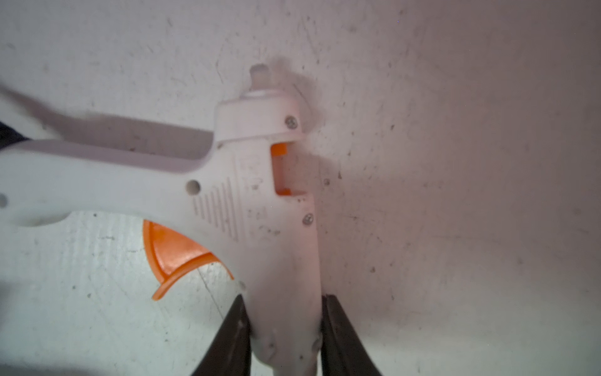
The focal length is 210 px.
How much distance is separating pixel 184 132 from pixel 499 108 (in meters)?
0.133

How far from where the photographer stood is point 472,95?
0.088m

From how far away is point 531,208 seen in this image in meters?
0.096

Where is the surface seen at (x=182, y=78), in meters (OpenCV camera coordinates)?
(-0.043, -0.041, 0.084)

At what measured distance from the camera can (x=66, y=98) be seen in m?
0.085

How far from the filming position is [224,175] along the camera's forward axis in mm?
72

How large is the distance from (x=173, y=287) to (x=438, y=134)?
5.38 inches

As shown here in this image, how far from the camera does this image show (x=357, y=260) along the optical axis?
0.328ft

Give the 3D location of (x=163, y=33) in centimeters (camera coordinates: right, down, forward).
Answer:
(-4.9, -5.6, 8.2)

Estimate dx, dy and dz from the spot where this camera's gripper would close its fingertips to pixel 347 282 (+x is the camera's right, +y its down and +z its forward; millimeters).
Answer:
(27, -8, 7)

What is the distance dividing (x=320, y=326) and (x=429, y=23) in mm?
120

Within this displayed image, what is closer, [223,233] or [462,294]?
[223,233]

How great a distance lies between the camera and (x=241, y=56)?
84 mm

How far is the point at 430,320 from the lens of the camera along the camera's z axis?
105 mm

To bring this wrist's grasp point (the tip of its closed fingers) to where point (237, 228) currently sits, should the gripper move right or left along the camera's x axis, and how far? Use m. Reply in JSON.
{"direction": "left", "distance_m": 0.019}

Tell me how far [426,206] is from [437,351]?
7.3 centimetres

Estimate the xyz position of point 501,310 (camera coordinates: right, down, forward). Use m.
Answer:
(0.105, 0.056, 0.104)

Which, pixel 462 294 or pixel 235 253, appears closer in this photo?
pixel 235 253

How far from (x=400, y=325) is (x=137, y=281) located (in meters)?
0.130

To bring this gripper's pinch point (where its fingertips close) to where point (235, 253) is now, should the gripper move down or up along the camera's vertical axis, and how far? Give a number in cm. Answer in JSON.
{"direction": "up", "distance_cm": 2.9}

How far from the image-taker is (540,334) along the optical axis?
0.106m

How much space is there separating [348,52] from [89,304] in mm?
158

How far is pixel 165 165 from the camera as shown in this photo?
0.243 ft

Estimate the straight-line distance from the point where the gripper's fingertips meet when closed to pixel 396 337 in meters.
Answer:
0.058
